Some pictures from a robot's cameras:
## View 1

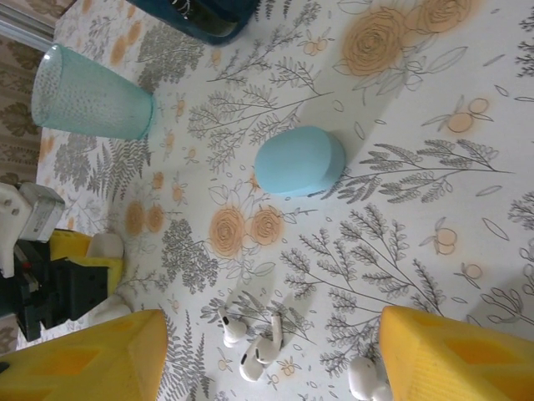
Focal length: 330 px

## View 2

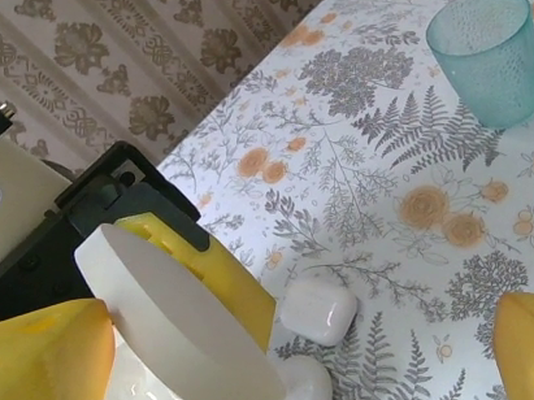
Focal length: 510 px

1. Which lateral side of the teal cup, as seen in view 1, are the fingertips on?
right
